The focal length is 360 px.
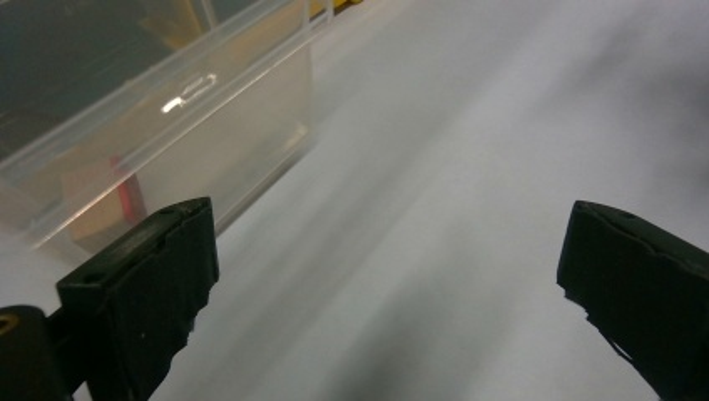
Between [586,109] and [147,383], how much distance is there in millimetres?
264

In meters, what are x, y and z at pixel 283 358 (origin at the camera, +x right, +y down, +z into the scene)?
(-0.030, 0.066, 0.152)

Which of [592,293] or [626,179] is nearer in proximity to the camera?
[592,293]

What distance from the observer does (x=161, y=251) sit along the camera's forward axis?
0.229 ft

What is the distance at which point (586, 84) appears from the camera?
241mm

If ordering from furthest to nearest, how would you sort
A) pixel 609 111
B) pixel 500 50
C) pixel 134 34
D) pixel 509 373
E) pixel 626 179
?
pixel 500 50
pixel 609 111
pixel 626 179
pixel 134 34
pixel 509 373

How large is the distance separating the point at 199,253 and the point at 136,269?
20mm

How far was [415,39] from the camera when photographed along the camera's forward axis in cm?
26.1

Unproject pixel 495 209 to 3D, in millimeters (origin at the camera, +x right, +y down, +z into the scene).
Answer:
(75, 5, 192)

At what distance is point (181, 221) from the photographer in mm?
78

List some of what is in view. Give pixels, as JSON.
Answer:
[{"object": "clear drawer", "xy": [158, 126]}]

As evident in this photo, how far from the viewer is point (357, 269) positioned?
173 millimetres

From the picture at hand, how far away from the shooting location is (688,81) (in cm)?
24.4

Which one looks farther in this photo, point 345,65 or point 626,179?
point 345,65

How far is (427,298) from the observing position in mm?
167

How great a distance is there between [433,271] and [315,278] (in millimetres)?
56

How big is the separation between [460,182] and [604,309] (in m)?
0.127

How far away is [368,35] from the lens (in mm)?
262
